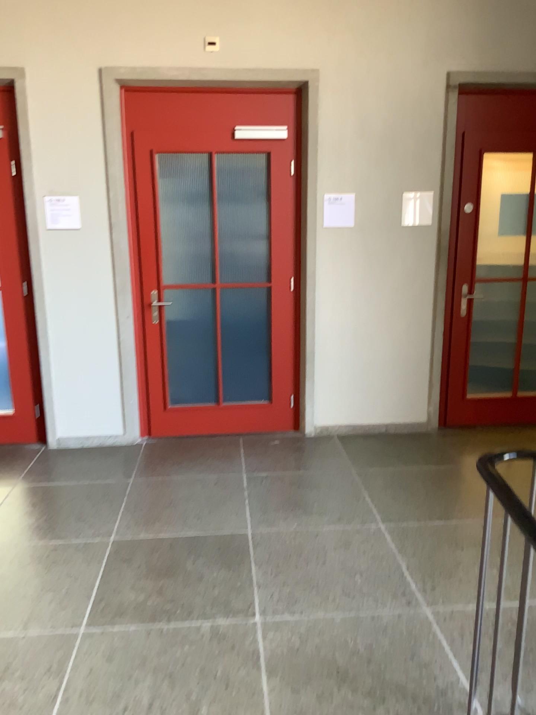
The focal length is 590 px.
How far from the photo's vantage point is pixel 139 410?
13.9 ft

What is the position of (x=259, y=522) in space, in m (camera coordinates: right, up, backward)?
(-0.04, -0.90, -3.11)

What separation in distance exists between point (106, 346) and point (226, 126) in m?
1.68

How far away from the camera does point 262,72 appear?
3771mm

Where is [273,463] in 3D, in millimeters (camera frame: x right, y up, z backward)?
(44, -743, -3869)

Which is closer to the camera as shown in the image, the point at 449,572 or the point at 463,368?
the point at 449,572

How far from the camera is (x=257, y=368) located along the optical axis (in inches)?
170

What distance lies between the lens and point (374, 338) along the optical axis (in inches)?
167

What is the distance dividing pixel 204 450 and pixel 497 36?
336 cm

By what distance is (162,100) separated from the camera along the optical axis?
3846mm

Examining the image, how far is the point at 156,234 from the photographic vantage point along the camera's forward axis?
13.2ft

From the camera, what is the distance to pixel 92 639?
2242 mm

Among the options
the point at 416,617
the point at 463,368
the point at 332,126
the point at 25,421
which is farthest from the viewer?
the point at 463,368

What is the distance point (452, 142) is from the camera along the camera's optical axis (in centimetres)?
405

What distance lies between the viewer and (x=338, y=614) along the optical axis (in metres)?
2.39

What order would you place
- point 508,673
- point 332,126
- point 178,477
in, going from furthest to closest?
point 332,126 → point 178,477 → point 508,673

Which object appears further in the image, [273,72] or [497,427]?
[497,427]

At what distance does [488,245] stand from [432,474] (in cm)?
175

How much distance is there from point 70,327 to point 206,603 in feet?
7.42

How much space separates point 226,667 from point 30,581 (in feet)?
3.37

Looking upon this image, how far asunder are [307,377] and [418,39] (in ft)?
7.71

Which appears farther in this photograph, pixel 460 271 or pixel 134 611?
pixel 460 271

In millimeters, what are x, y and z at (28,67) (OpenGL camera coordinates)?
(-1478, 1747, -3670)
